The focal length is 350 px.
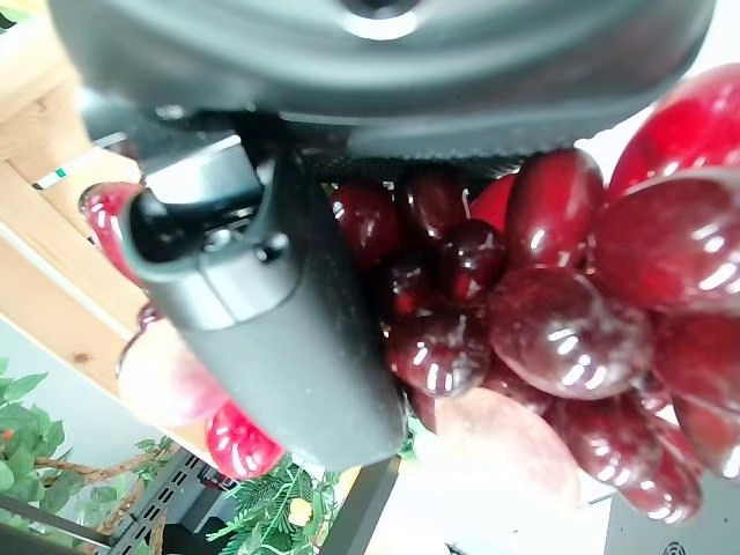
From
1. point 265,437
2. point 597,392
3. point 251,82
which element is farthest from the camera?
point 265,437

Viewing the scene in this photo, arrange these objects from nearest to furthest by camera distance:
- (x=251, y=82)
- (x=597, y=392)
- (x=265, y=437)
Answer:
(x=251, y=82), (x=597, y=392), (x=265, y=437)

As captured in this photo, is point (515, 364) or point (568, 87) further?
point (515, 364)

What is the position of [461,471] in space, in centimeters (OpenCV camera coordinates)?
(2.3, 4.5, 8.5)

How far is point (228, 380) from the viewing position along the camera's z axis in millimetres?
66

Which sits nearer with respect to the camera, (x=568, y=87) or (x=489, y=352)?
(x=568, y=87)

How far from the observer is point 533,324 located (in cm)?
6.6

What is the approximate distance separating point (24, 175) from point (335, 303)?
0.949ft

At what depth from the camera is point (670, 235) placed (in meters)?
0.057

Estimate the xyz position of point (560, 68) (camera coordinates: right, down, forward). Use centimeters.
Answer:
(2.4, -2.8, 4.4)

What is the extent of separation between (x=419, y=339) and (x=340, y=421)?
0.026 m

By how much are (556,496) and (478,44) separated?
3.53 inches

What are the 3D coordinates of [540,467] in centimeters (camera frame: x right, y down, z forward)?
(4.0, 4.1, 8.0)

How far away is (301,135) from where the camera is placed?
5.8cm

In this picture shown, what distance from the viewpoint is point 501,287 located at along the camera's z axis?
77mm

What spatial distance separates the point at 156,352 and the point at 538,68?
92mm

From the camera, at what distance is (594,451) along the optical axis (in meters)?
0.082

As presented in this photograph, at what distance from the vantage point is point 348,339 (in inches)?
2.76

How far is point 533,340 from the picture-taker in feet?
0.216

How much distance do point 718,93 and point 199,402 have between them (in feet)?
0.414

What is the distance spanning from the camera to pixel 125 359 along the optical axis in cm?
8.6

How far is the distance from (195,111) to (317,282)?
31mm
